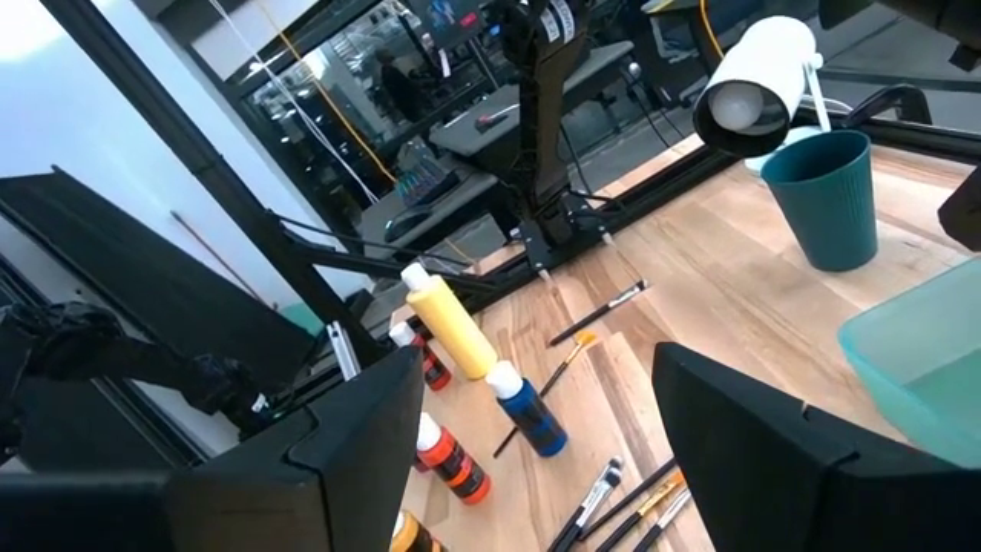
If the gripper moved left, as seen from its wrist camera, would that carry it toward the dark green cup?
No.
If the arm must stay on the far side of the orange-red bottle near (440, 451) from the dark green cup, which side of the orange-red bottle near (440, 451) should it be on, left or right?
Left.
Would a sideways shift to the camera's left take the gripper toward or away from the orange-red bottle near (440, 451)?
Toward.
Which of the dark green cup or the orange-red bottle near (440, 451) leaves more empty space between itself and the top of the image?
The orange-red bottle.
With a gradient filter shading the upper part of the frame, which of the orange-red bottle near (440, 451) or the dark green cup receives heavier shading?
The dark green cup.
